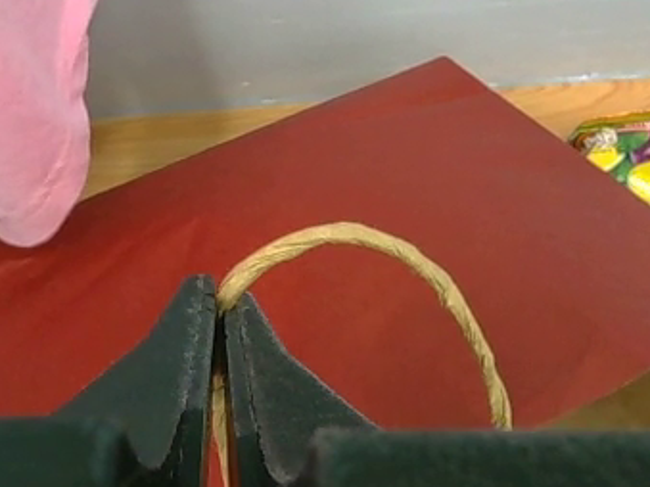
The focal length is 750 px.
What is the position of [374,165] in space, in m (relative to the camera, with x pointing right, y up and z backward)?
(0.022, 0.037, -0.356)

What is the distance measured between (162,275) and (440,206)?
4.90 inches

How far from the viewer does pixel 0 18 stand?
0.785ft

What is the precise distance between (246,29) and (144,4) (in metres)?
0.07

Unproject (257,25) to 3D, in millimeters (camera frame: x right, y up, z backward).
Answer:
(-42, 136, -459)

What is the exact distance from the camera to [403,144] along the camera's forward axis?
14.43 inches

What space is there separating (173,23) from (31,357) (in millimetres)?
232

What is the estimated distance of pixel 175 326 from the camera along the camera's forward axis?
0.12 metres

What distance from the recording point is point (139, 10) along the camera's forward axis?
43.6 centimetres

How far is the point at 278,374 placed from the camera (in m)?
0.10

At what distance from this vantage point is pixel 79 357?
1.020 ft

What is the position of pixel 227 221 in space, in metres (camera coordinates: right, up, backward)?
(-0.046, 0.010, -0.343)

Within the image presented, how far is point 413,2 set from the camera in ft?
1.49

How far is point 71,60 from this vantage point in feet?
0.97

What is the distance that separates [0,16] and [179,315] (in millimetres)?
171

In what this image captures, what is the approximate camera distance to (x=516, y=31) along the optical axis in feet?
1.59

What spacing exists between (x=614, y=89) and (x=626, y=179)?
9.5 centimetres

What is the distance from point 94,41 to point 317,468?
466 mm
